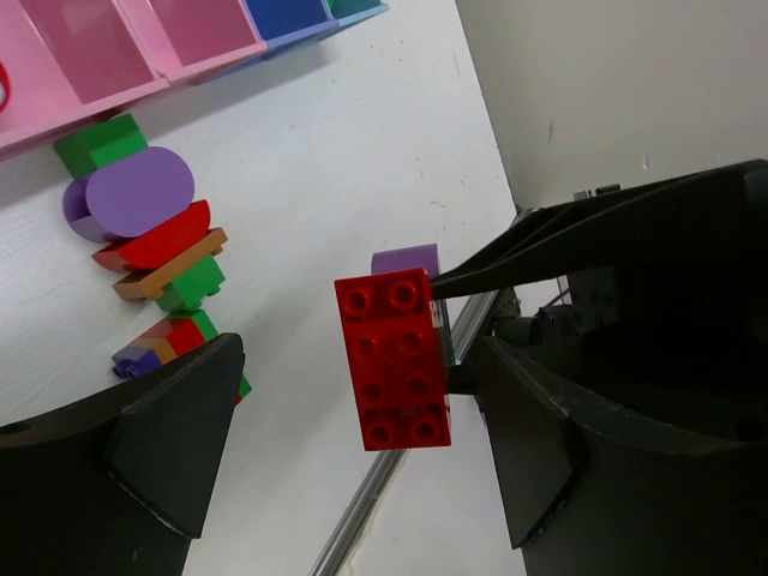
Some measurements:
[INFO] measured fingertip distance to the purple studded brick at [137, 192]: 17.3cm
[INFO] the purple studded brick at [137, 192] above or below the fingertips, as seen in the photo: above
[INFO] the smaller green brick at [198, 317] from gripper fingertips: 16.2cm
